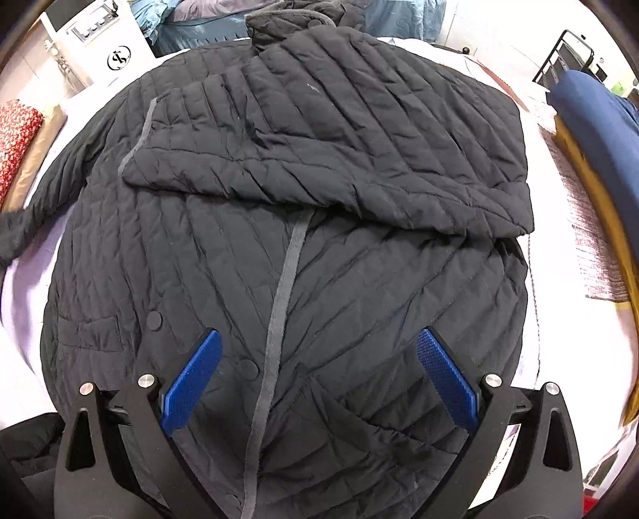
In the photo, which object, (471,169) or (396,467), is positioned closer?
(396,467)

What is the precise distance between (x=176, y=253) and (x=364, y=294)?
0.549 feet

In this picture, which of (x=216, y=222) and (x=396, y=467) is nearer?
(x=396, y=467)

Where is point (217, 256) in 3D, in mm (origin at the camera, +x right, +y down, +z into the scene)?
(-84, -6, 195)

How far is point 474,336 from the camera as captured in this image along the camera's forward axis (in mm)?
148

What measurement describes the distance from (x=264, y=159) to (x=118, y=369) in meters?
0.246

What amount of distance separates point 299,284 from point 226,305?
6.2 centimetres

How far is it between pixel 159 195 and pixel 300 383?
0.729ft

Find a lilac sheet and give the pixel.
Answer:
(24,304)

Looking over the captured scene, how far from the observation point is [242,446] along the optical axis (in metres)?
0.143

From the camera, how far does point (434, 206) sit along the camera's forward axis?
157 millimetres

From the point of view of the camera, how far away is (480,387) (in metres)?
0.064

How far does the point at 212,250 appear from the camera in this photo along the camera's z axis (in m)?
0.197

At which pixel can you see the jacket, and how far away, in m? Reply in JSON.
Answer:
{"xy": [288, 224], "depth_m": 0.196}

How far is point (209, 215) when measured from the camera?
202 mm

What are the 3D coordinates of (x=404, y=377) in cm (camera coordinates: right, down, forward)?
(5.9, 7.8, 14.9)

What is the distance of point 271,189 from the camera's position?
18.3cm

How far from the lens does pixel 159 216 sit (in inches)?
8.16
